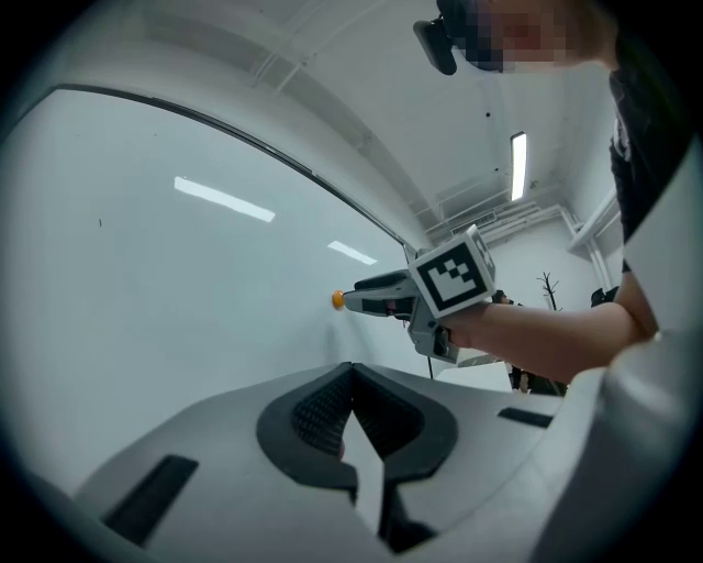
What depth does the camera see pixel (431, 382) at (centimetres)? About 7 cm from the camera.
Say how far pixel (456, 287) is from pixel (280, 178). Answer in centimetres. Around 35 cm, point to point.
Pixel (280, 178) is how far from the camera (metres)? I'd say 0.28 m.
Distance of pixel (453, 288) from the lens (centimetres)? The depth is 14 cm.
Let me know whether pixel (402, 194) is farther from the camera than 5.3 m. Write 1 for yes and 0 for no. 0
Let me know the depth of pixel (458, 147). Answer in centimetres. That's 178 cm.
